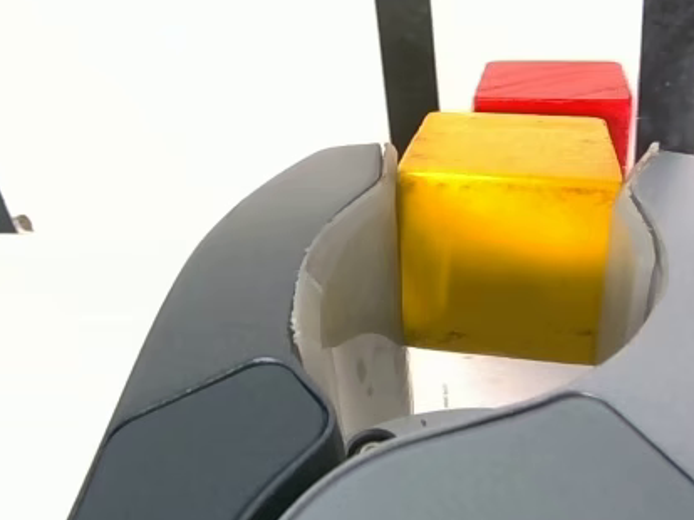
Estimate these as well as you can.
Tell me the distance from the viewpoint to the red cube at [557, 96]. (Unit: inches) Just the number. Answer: 6.3
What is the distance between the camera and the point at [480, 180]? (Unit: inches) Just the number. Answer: 4.1
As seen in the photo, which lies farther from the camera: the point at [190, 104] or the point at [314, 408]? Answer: point at [190, 104]
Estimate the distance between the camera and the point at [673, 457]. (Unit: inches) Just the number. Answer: 2.2
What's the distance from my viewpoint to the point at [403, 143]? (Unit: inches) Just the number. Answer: 8.6
